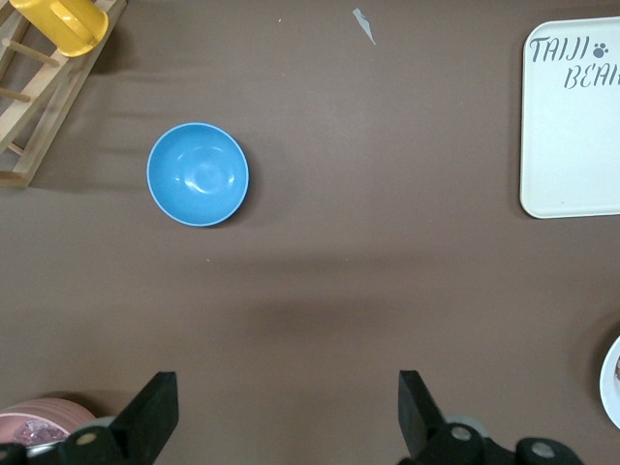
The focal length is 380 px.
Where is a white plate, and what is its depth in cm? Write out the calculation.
Location: (572, 57)
Endpoints: (570, 20), (570, 216)
Span in the image = 216 - 20 = 196 px
True span ≈ 26.6 cm
Depth = focal length × true span / span in the image = 380 × 26.6 / 196 = 51.6 cm
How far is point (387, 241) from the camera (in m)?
0.553
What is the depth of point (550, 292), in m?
0.561
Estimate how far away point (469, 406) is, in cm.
58.9
